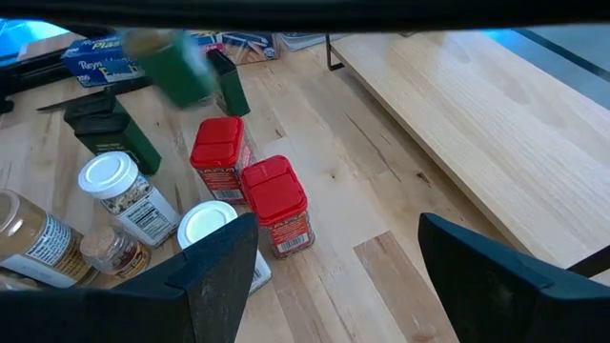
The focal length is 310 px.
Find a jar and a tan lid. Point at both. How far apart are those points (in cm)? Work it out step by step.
Jar: pixel (111, 179), depth ≈ 25.8 cm
Tan lid: pixel (96, 243), depth ≈ 27.7 cm
Gap across the image ≈ 6.3 cm
Depth gap = 27.7 − 25.8 = 1.9 cm
Straight-line distance = √(gap across the image² + depth gap²) = √(6.3² + 1.9²) = 6.6 cm
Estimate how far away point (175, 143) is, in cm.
42.9
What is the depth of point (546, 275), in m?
0.06
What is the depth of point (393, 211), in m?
0.34
